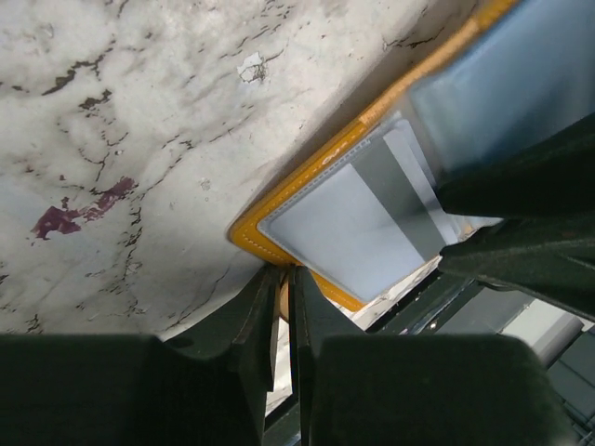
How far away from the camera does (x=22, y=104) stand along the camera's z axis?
0.231ft

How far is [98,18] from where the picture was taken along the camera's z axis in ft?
0.23

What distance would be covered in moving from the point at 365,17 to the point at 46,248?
107 mm

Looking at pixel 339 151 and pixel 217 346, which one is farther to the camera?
pixel 339 151

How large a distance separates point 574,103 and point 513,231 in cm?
7.5

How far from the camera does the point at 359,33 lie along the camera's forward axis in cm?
10.9

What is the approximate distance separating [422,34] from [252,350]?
0.381 ft

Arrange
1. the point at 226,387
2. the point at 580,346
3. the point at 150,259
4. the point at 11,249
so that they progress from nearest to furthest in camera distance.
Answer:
the point at 226,387 < the point at 11,249 < the point at 150,259 < the point at 580,346

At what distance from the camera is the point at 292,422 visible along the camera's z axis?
0.29 meters

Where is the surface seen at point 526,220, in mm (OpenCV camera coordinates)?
(93, -3, 149)

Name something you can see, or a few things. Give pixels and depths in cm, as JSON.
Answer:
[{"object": "credit card", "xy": [344, 233], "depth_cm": 14.5}]

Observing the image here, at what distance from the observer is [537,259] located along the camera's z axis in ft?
0.39

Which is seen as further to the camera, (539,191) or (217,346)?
(539,191)

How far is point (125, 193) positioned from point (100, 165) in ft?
0.03

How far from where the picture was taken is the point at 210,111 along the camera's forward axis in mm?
95

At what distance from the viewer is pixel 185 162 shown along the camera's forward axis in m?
0.10

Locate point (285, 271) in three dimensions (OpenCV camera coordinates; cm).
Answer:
(-0.6, 1.8, 14.7)

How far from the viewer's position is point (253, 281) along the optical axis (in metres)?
0.12
